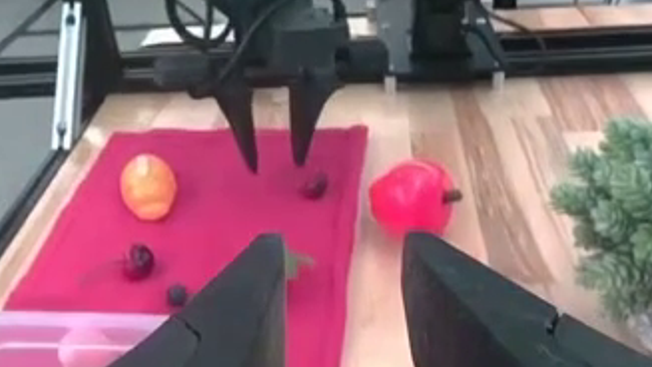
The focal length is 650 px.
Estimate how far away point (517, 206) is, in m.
0.49
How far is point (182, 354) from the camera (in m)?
0.07
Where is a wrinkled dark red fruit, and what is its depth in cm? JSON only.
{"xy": [142, 262], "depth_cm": 45.4}
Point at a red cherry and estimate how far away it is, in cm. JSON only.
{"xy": [415, 194], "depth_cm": 44.6}
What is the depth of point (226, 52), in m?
0.49
